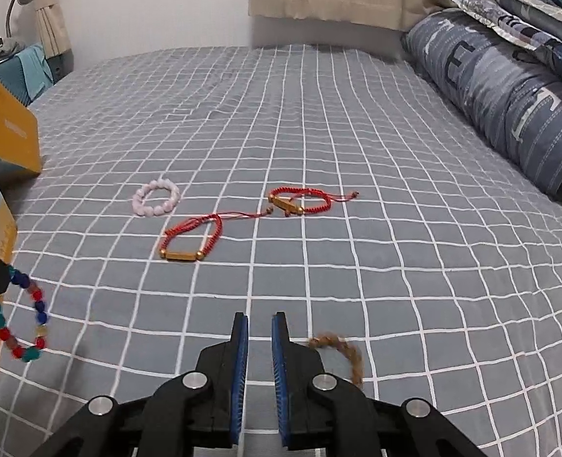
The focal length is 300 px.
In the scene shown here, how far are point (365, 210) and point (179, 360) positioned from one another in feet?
0.85

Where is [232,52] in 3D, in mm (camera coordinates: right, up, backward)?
(-165, 649, -967)

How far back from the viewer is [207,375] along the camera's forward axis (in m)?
0.07

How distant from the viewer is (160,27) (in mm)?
954

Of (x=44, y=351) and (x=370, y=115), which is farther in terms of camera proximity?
(x=370, y=115)

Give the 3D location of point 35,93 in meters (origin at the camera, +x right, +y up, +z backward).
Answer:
(-0.980, 0.578, -0.835)

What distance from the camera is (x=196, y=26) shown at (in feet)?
3.16

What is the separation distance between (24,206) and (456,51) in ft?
3.47

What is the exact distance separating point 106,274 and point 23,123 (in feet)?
1.19

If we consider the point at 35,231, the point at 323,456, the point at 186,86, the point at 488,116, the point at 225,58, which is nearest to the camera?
the point at 323,456

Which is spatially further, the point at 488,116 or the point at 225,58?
the point at 225,58

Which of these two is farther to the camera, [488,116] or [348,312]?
[488,116]

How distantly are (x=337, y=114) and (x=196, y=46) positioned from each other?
29.93 inches

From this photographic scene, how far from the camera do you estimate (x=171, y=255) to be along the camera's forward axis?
0.27m

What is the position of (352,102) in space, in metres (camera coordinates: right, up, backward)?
(0.183, 0.319, -0.708)

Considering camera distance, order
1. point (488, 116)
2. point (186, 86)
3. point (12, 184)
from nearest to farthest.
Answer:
1. point (12, 184)
2. point (488, 116)
3. point (186, 86)

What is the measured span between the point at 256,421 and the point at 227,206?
0.24 meters

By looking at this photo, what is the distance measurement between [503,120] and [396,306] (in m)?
0.58

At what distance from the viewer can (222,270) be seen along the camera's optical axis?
271 millimetres

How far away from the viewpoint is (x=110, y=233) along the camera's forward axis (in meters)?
0.30

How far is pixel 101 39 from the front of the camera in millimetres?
948

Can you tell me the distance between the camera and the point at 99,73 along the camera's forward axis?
90.4 cm

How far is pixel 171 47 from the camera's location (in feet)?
3.33
